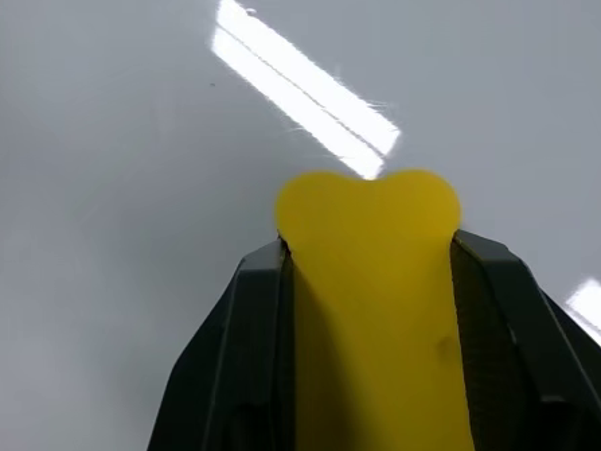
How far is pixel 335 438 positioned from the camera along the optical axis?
8.9 cm

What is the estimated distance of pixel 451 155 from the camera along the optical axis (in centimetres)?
12.3

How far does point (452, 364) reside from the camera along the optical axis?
0.089 m

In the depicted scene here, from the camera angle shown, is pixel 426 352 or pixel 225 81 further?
pixel 225 81

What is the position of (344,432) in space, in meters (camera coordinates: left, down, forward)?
(-0.007, 0.034, 0.088)

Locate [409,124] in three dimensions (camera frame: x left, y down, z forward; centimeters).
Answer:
(-2.6, -2.4, 12.6)

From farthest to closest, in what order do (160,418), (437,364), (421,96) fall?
(421,96) → (437,364) → (160,418)

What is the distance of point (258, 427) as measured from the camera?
6.4 cm

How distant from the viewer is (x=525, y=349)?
0.065 m

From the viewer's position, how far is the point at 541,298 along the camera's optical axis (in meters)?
0.072

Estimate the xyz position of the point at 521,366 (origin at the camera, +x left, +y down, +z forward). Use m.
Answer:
(-0.027, 0.017, 0.065)

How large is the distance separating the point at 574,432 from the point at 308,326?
0.143ft

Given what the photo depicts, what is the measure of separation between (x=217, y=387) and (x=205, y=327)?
11 millimetres

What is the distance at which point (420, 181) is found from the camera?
3.85 inches

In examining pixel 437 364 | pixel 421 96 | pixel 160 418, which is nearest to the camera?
pixel 160 418

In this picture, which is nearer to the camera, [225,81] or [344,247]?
[344,247]

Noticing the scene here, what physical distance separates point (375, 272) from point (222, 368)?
0.036 metres

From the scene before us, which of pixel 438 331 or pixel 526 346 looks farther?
pixel 438 331

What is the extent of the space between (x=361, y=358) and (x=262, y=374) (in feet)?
0.094

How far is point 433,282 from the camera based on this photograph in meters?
0.093

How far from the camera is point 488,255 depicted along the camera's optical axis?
0.083 metres

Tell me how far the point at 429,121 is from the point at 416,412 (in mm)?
68
